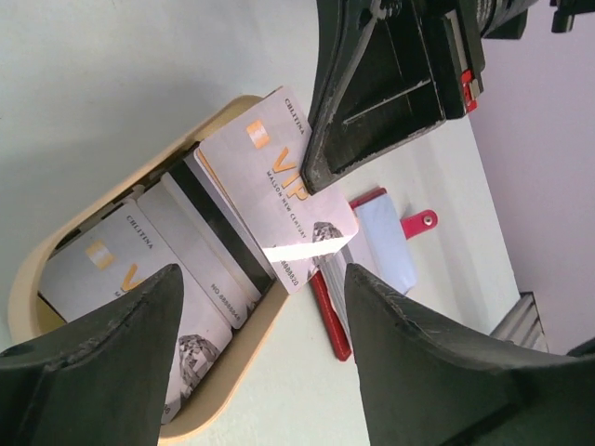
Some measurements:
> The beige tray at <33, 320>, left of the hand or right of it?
left
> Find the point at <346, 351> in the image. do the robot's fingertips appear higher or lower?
higher
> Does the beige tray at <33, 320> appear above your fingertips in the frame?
no
